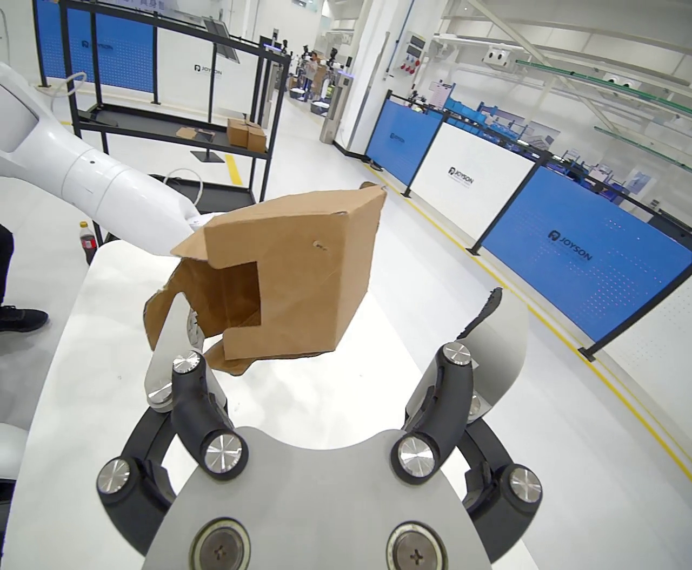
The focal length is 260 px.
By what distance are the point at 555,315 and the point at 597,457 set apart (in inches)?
48.86

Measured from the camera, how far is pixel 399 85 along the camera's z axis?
3.274 meters

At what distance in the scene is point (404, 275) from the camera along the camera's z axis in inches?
79.74

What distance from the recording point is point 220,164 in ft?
8.428

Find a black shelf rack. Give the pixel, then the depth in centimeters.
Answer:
[178,135], 117.9 centimeters

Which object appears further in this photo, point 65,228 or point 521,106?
point 521,106

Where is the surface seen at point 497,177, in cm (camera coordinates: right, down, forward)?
(166.4, -99.3, 245.6)

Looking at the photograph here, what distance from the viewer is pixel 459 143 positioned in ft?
8.911

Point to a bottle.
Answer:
(87, 241)

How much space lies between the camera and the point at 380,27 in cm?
284.6

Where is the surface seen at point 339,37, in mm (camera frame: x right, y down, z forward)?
(213, -3979, 4112)

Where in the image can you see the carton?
[303, 259]

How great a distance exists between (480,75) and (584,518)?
5.541 metres

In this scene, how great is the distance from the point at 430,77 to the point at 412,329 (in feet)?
16.645

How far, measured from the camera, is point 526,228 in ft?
7.610

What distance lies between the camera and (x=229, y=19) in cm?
369.1

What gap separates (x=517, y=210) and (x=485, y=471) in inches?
116.76

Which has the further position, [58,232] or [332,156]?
[332,156]

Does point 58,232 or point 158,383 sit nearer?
point 158,383

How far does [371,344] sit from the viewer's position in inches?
20.94
